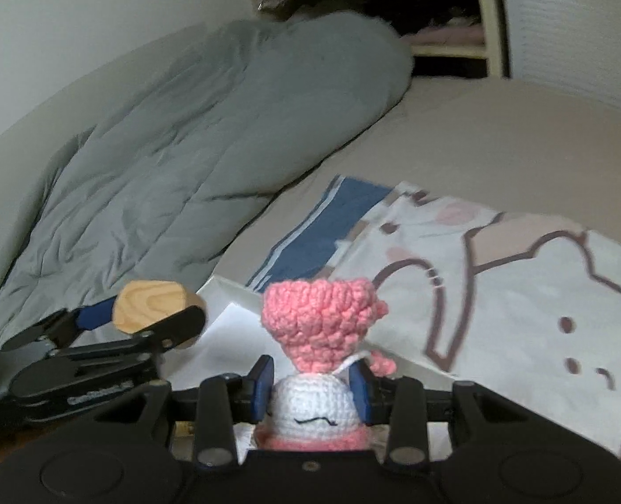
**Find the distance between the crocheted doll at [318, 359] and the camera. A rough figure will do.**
12 centimeters

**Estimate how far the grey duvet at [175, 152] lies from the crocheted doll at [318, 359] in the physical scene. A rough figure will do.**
53 centimeters

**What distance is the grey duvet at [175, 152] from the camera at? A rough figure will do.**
54 centimeters

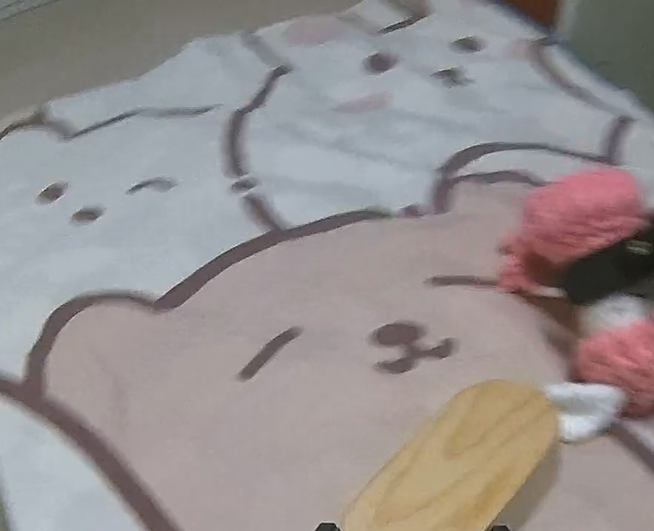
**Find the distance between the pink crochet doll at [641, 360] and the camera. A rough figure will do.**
18 centimeters

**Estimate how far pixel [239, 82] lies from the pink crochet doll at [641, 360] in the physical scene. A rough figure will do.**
37 centimeters

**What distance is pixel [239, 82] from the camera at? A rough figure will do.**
44 centimeters

